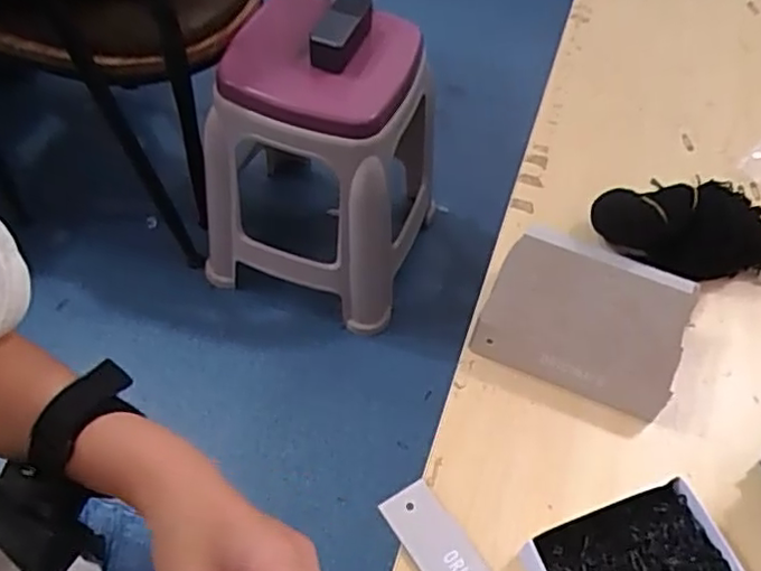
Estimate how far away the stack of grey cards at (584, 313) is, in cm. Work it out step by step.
Opposite edges: (492, 284), (680, 360)
Physical size: about 13.7 cm
Size in the image = sqrt((680 - 492)^2 + (360 - 284)^2) = 203 px
Focal length: about 690 px
Distance from the camera = focal length * physical size / size in the image = 690 * 13.7 / 203 = 46.6 cm
